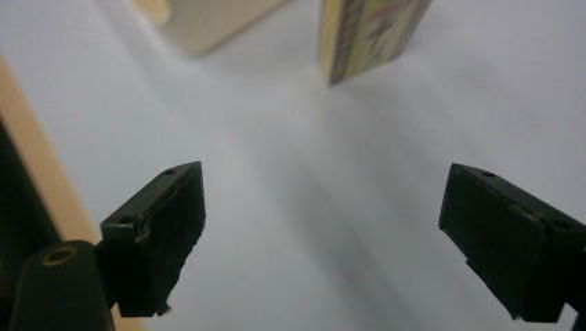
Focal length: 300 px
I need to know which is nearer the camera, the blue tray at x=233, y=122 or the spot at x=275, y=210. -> I don't see the blue tray anywhere in the frame.
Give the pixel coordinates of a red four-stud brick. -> No red four-stud brick in view, so I can't say.
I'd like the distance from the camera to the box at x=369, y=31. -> The camera is 16.8 cm from the box at x=369, y=31.
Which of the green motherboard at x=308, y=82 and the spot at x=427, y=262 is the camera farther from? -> I'd need a view that shows the green motherboard, and this one doesn't.
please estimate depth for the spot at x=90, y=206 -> Close to 21.3 cm.
